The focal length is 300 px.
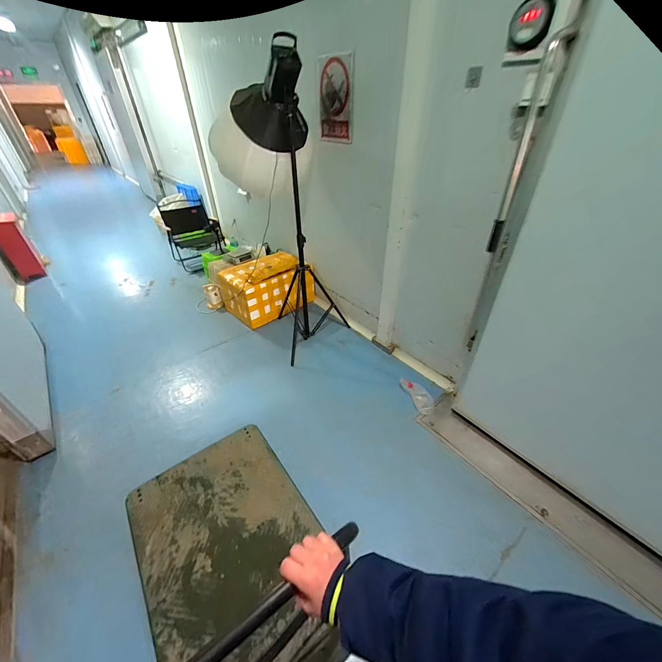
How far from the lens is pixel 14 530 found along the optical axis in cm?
128.0

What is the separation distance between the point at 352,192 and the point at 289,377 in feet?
3.923

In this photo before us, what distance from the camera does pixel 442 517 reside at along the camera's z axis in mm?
1353

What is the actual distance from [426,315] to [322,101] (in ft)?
4.165

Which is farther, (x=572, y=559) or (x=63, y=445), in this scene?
(x=63, y=445)

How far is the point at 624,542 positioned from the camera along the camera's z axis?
1.130 meters

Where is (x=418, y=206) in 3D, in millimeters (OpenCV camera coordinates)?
(404, -575, 1395)

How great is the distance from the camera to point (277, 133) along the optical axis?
4.813 ft

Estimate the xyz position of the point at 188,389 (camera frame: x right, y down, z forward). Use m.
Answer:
(-0.883, 0.363, 1.873)

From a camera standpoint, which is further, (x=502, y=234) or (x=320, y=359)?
(x=320, y=359)

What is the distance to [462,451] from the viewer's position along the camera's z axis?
1508 millimetres

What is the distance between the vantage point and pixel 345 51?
136.1cm

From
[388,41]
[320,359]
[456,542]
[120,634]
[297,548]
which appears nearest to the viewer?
[297,548]

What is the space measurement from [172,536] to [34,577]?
59.7 centimetres

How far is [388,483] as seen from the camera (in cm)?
151.9

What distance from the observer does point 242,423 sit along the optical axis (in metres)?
1.775

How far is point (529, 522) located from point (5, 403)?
7.551 feet

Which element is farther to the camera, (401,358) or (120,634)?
(401,358)

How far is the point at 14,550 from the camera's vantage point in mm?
1225

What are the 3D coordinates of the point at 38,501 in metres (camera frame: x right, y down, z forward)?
(-1.331, 0.775, 1.374)

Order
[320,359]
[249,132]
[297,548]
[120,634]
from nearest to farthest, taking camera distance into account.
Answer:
1. [297,548]
2. [120,634]
3. [249,132]
4. [320,359]

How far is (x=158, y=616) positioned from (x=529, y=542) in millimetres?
1326

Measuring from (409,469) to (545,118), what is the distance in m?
1.473
